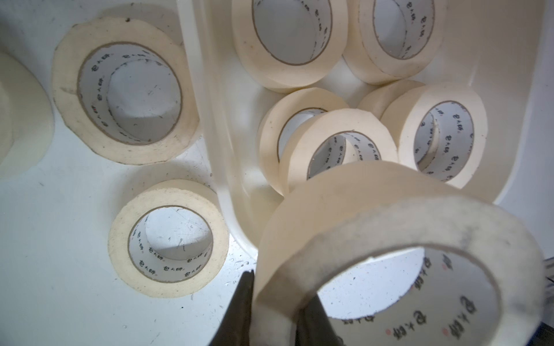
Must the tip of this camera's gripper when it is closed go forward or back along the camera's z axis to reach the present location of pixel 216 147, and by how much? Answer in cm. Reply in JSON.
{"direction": "forward", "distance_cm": 4.2}

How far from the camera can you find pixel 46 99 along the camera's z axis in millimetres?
181

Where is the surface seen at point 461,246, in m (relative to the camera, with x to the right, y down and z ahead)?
(0.058, 0.022, 0.060)

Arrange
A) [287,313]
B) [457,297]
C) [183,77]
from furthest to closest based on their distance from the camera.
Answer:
[183,77] → [457,297] → [287,313]

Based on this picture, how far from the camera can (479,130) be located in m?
0.209

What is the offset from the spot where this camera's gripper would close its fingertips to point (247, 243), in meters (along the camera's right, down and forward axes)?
(-0.023, 0.004, 0.061)

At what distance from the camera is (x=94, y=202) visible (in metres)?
0.206

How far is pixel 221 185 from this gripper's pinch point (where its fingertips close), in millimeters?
75

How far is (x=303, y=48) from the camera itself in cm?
22.2

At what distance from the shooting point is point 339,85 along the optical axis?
0.239 m

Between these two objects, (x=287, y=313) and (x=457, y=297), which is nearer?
(x=287, y=313)

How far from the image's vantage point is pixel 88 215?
207mm

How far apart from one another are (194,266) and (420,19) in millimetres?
374

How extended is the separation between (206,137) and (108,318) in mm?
258

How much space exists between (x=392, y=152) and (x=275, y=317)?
17.9 cm

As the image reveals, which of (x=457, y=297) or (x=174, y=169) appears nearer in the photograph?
(x=457, y=297)

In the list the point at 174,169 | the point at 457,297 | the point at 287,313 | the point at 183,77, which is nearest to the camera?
the point at 287,313

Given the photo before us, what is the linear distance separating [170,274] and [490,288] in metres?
0.251

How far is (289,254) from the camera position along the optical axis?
61 mm

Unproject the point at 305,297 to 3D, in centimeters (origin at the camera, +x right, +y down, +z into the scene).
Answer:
(1.0, 3.9, 6.4)

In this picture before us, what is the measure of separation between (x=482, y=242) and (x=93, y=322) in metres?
0.356

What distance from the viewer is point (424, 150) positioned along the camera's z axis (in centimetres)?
24.2

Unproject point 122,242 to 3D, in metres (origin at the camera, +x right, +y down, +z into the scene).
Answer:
(-0.148, 0.064, 0.186)

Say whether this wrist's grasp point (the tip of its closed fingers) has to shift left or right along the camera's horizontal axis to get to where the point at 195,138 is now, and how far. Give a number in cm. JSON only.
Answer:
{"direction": "left", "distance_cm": 8.1}

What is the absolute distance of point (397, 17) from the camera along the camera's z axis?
23.8 cm

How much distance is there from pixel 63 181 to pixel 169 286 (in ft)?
0.483

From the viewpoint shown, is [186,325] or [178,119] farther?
[186,325]
